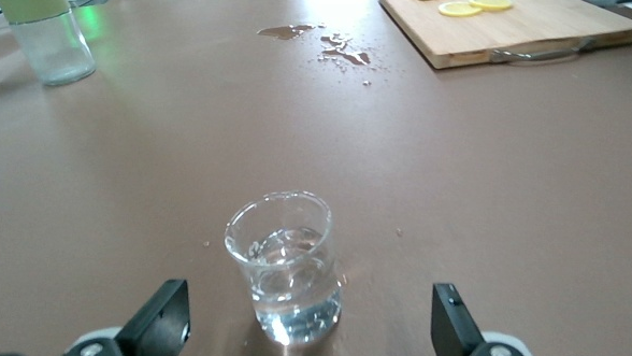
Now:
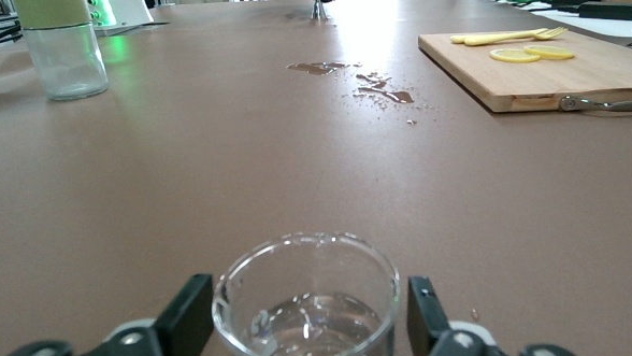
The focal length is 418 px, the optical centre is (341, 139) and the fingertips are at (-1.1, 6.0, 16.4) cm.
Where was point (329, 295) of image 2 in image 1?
[293, 229]
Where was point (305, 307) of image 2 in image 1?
[280, 238]
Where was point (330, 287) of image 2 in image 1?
[293, 224]
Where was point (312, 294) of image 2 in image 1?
[283, 230]
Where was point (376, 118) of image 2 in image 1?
[337, 82]
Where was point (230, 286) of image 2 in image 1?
[233, 229]
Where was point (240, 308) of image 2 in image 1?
[240, 241]
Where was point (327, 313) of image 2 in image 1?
[293, 241]
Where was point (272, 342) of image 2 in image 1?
[263, 260]
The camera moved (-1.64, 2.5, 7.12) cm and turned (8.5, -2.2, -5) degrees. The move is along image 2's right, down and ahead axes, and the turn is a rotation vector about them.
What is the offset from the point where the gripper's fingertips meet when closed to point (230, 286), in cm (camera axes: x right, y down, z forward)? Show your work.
Same point in image 1: (233, 229)
Lens distortion: small
With the camera's turn undone = (233, 229) rotated by (-8.5, 2.2, 5) degrees = (235, 286)
Parallax in x = 235 - 230 = 5 px, too small to triangulate
Depth ≈ 15.8 cm
Right of the camera = (x - centre x) * depth / focal length = (230 - 341) * 15.8 / 418 = -4.2 cm
Down from the camera = (y - centre y) * depth / focal length = (286 - 139) * 15.8 / 418 = 5.6 cm
From the fingertips = (right, down, depth) - fingertips = (-4.2, 5.6, 15.8) - (-1.1, 6.0, 16.4) = (-3.1, -0.4, -0.6) cm
Between the fingers? maybe
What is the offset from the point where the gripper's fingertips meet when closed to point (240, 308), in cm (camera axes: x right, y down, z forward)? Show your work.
Same point in image 1: (240, 241)
Lens distortion: small
With the camera's turn undone = (240, 241) rotated by (-8.5, 2.2, 5) degrees = (241, 299)
Parallax in y = 299 - 308 = -9 px, too small to triangulate
Depth ≈ 15.6 cm
Right of the camera = (x - centre x) * depth / focal length = (240 - 341) * 15.6 / 418 = -3.8 cm
Down from the camera = (y - centre y) * depth / focal length = (308 - 139) * 15.6 / 418 = 6.3 cm
From the fingertips = (right, down, depth) - fingertips = (-3.8, 6.3, 15.6) - (-1.1, 6.0, 16.4) = (-2.7, 0.3, -0.8) cm
Between the fingers? maybe
